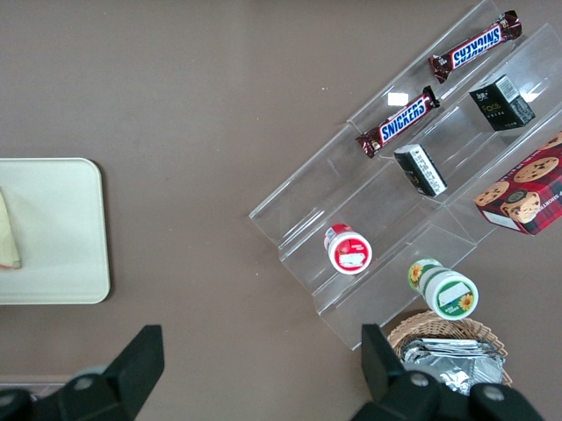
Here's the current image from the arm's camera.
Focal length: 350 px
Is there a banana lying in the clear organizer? No, there is no banana in the clear organizer.
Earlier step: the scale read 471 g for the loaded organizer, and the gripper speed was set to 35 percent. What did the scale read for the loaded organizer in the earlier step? The scale read 471 g.
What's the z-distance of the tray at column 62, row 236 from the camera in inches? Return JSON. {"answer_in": 23.9}
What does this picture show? A grey-brown tabletop holds a clear organizer with chocolate bars, small boxes and tubs, beside a wicker basket with a foil-like packet and a pale tray with a light-coloured wedge of food, with black gripper parts at the bottom edge.
